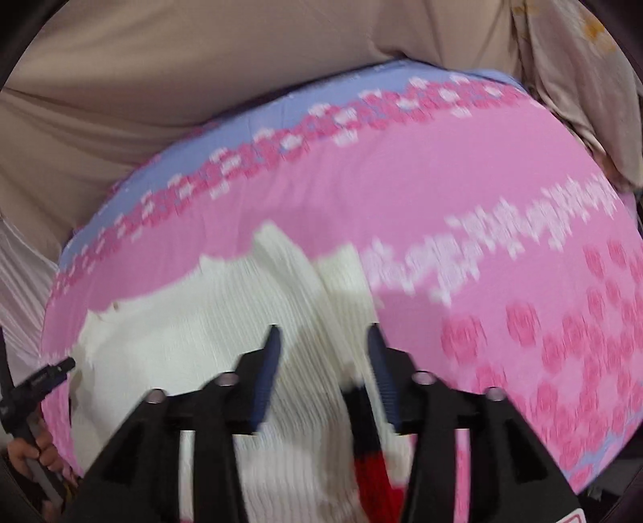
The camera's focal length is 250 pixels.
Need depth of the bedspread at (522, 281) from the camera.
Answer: 6.5 inches, roughly.
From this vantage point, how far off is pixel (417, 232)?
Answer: Maybe 8.4 inches.
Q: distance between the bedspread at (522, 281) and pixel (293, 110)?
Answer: Looks like 17.0 inches.
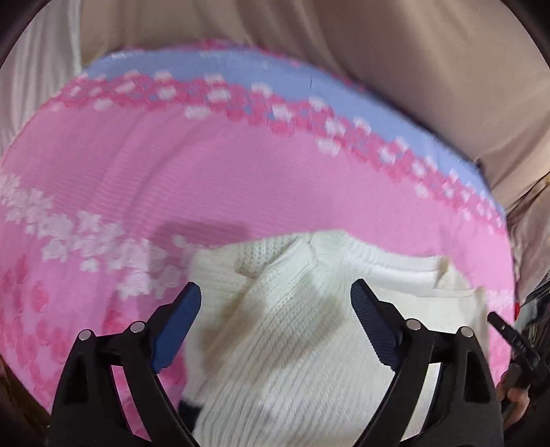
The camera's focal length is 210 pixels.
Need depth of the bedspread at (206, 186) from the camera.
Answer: 8.3 inches, roughly.
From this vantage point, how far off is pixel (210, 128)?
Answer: Maybe 9.7 inches.
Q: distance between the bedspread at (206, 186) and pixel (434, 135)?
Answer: Looks like 25.0 inches.
